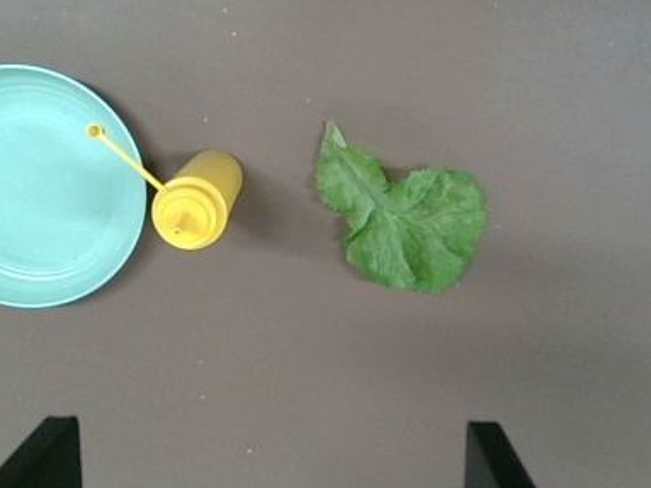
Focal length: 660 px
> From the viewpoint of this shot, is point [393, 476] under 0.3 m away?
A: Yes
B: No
B: No
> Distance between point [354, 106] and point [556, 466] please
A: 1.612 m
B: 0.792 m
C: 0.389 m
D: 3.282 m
C: 0.389 m
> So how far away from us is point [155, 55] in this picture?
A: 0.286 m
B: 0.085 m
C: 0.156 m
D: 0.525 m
D: 0.525 m
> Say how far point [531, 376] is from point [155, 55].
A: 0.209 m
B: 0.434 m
B: 0.434 m
